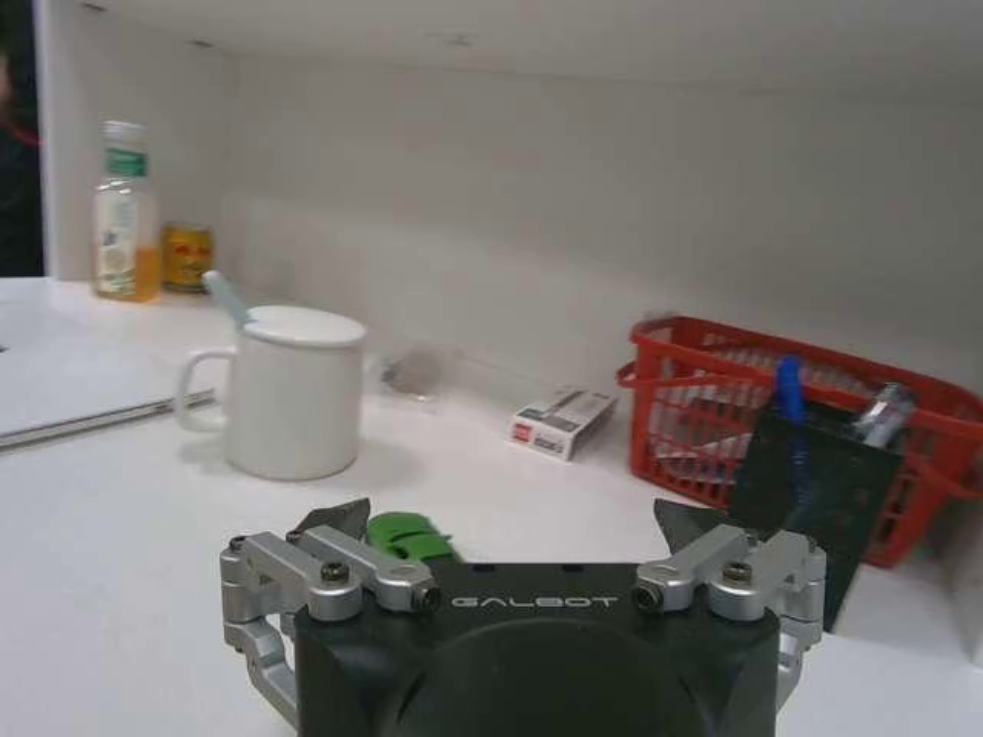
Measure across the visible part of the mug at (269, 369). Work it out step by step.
Real size ≈ 11.2 cm
Edges: (263, 476), (274, 306)
Size in the image = √((274 - 263)² + (476 - 306)²) = 170 px
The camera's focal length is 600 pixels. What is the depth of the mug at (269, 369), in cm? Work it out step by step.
Depth = focal length · real size / size in the image = 600 · 11.2 / 170 = 39.5 cm
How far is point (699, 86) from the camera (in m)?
0.560
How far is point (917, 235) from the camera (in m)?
0.497
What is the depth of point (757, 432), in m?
0.335
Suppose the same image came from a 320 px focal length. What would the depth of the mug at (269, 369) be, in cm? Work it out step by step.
Depth = focal length · real size / size in the image = 320 · 11.2 / 170 = 21.1 cm
